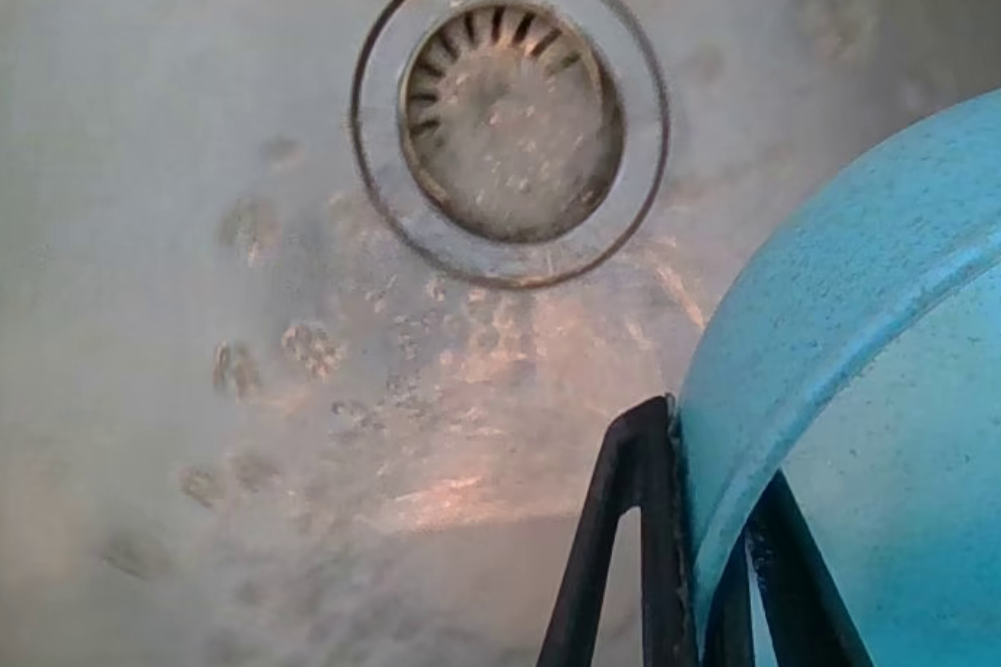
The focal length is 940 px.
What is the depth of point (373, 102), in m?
0.33
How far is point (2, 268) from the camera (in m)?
0.31
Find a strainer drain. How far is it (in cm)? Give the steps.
Position in the image: (508, 100)
Opposite edges: (353, 120), (666, 120)
Size in pixels = 666 - 353 = 313 px
Real size ≈ 11.7 cm
Depth = focal length * real size / size in pixels = 940 * 11.7 / 313 = 35.1 cm
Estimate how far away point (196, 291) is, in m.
0.33
